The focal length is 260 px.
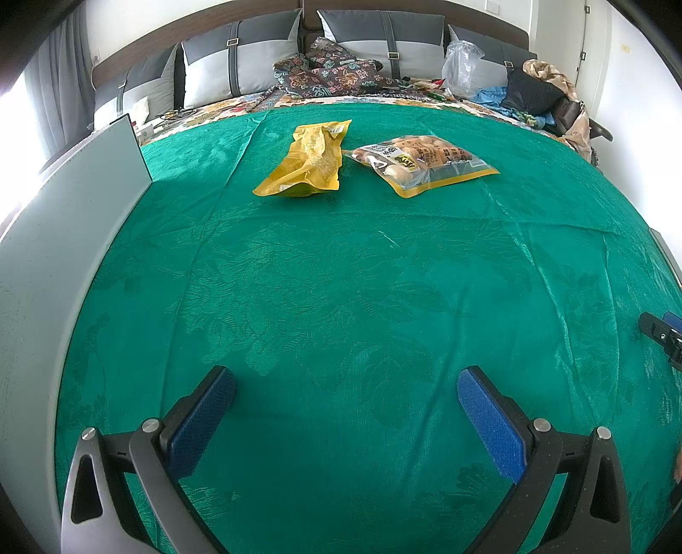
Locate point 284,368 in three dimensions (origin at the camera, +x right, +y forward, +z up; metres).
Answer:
(-0.027, 0.114, -0.034)

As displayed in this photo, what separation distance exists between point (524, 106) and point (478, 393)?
4.207 ft

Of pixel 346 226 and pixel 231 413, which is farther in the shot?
pixel 346 226

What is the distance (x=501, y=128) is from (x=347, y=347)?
20.02 inches

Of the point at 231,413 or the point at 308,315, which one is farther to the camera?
the point at 308,315

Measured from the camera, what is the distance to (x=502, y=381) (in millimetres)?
107

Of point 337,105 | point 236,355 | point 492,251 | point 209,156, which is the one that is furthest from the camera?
point 337,105

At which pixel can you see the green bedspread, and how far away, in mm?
(341,277), 145 mm

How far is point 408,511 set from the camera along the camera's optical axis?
76 mm

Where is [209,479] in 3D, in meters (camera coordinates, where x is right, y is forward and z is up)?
(-0.058, 0.081, -0.080)

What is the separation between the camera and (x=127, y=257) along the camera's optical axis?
0.16 meters

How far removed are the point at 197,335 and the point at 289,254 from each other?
0.235ft

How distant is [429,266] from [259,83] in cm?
112.2

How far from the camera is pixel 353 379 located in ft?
0.37

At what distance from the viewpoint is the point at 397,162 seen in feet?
0.60

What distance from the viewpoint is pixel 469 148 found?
0.27 meters

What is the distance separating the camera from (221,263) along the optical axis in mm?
153

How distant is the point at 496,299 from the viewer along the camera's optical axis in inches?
5.34
